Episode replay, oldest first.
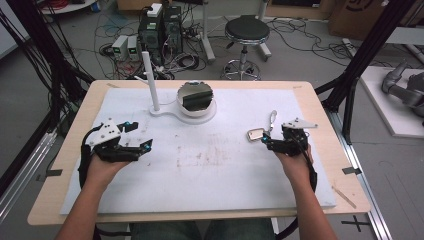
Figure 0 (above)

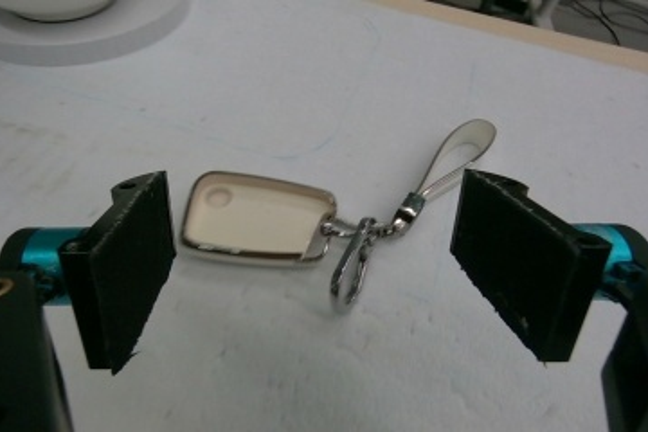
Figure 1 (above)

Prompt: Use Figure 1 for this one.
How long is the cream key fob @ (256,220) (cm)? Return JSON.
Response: {"value_cm": 5.9}

